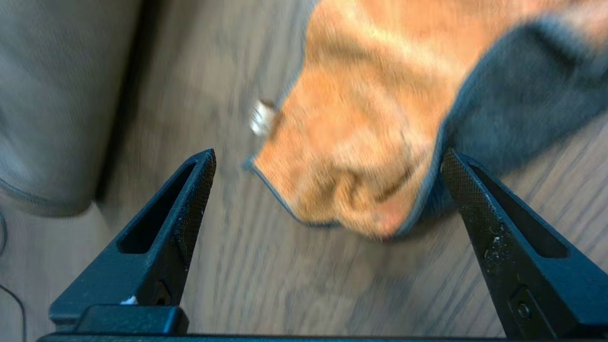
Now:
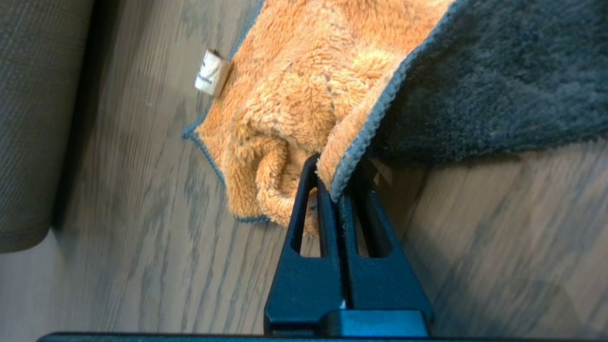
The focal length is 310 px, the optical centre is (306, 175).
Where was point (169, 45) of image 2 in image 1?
[204, 59]
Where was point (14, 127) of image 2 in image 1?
[79, 121]
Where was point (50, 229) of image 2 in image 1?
[92, 201]
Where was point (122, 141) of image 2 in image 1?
[163, 131]
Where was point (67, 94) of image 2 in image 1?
[117, 93]
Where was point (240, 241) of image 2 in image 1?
[264, 209]
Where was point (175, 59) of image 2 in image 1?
[210, 71]
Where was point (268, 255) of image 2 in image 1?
[284, 218]
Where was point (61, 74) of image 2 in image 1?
[114, 78]
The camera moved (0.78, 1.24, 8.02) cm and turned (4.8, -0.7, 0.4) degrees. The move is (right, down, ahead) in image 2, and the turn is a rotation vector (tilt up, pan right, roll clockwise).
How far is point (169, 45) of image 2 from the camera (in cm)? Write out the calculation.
Match in image 1: (204, 59)
Lens distortion: small
Corrected for the turn = (204, 59) rotated by (-4.8, 0.7, -0.4) degrees = (210, 89)
Shift in y = 89 - 45 = 44 px
Pixels from centre = 89 - 175 = -86 px
Depth = (focal length · move down - pixels from centre · move ahead) / shift = (310 · 1.24 - (-86) · 8.02) / 44 = (384.4 - (-689.72)) / 44 = 1074.12 / 44 = 24.4 cm
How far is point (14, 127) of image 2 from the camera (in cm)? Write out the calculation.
Match in image 1: (79, 121)
Lens distortion: small
Corrected for the turn = (79, 121) rotated by (-4.8, 0.7, -0.4) degrees = (87, 149)
Shift in x = 87 - 14 = 73 px
Pixels from centre = 87 - 306 = -219 px
Depth = (focal length · move right - pixels from centre · move ahead) / shift = (310 · 0.78 - (-219) · 8.02) / 73 = (241.8 - (-1756.38)) / 73 = 1998.18 / 73 = 27.4 cm
